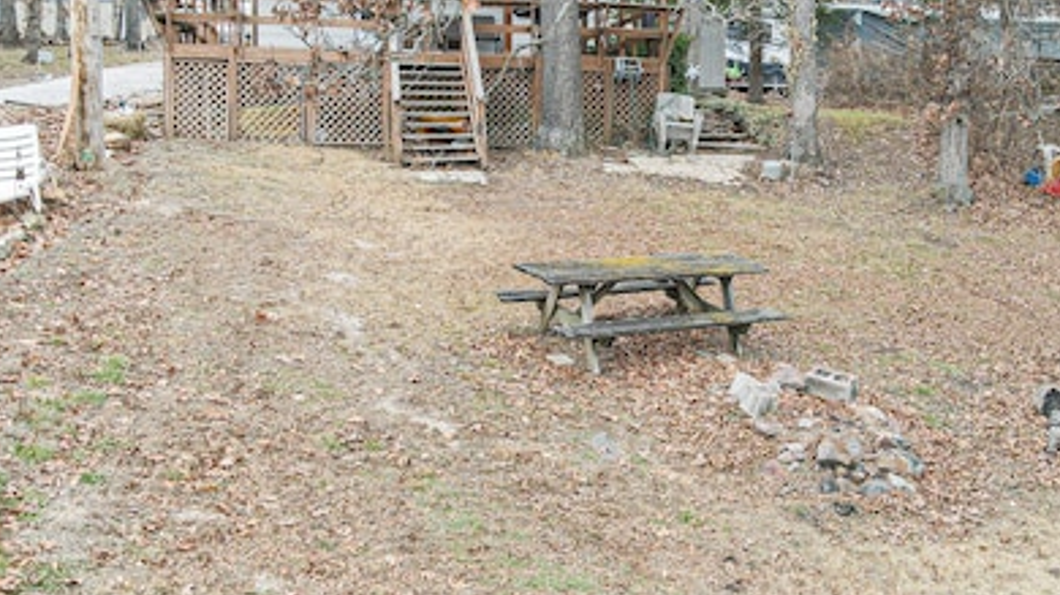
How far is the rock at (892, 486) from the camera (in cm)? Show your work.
Edge pixels: (861, 486), (915, 484)
Actual span ≈ 30.7 cm
Apparent span = √((915 - 861)² + (486 - 484)²) = 54 px
Focal length ≈ 1130 px
Depth = focal length · actual span / apparent span = 1130 · 30.7 / 54 = 642.4 cm
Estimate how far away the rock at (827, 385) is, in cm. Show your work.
Edge pixels: (802, 378), (858, 391)
Actual span ≈ 37.4 cm
Apparent span = √((858 - 802)² + (391 - 378)²) = 57 px
Depth = focal length · actual span / apparent span = 1130 · 37.4 / 57 = 741.4 cm
